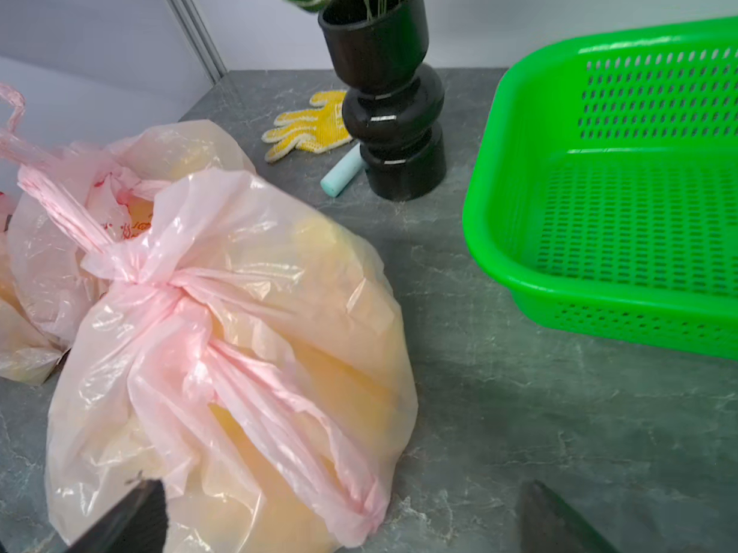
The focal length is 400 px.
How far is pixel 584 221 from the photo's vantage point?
380mm

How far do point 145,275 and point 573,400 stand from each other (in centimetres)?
29.1

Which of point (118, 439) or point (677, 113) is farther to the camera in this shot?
point (677, 113)

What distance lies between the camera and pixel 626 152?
41.4 cm

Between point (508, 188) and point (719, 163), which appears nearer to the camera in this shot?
point (508, 188)

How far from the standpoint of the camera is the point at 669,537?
245 mm

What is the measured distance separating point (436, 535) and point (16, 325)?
0.454 m

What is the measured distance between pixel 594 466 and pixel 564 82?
1.019 feet

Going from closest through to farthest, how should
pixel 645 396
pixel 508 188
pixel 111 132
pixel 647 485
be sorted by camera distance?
1. pixel 647 485
2. pixel 645 396
3. pixel 508 188
4. pixel 111 132

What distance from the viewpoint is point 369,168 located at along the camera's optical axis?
44.2 cm

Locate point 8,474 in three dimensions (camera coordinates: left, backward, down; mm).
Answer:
(357, -370, 183)

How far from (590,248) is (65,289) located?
1.558 feet

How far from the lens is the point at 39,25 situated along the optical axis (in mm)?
574

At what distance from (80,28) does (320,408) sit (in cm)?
75.5

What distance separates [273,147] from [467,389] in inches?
16.66

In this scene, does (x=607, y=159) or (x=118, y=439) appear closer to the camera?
(x=118, y=439)

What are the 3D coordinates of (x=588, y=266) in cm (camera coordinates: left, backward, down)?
(-18.1, -35.3, -0.8)

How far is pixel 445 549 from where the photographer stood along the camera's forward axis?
0.865 ft

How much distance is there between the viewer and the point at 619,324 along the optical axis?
11.15 inches

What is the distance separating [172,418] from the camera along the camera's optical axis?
0.193 m

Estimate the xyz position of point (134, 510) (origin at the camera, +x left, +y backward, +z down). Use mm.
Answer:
(48, -78, 44)

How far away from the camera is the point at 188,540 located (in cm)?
18.9

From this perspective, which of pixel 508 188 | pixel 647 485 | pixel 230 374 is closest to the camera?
pixel 230 374
